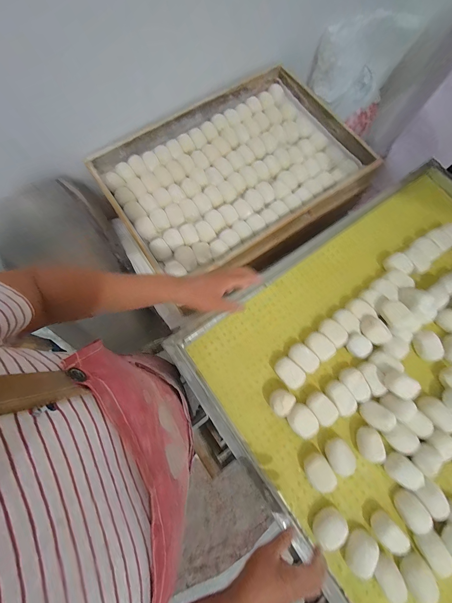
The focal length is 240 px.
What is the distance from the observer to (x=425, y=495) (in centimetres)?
51.6

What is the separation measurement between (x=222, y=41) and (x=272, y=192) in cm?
51.4

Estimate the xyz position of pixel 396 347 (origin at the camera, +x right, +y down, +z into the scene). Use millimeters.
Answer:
(416, 113, 575)

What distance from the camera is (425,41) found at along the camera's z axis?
989 millimetres

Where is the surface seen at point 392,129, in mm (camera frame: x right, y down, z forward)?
(1004, -1037, 1418)

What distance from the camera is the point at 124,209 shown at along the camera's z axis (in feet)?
2.444

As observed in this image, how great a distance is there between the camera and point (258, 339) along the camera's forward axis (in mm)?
623

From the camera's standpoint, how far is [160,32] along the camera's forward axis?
0.627 m

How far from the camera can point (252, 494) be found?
122.6 cm

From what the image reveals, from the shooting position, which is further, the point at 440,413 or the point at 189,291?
the point at 440,413

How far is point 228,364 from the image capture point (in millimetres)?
608

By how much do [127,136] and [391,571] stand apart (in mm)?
1292

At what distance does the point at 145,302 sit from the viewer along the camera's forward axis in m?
0.378

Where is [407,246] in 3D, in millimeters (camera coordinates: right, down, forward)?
(525, -157, 679)

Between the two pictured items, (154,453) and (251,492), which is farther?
(251,492)

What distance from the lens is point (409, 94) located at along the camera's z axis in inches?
49.65

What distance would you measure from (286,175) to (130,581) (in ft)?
3.071

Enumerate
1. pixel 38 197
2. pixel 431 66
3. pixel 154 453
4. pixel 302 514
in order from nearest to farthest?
pixel 154 453 → pixel 302 514 → pixel 38 197 → pixel 431 66

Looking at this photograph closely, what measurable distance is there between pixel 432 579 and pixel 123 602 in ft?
2.196

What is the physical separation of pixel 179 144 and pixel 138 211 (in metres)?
0.277

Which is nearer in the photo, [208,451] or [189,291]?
[189,291]

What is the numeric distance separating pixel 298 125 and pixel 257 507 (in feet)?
5.583

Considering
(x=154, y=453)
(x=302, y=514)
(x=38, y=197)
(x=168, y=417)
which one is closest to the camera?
(x=154, y=453)
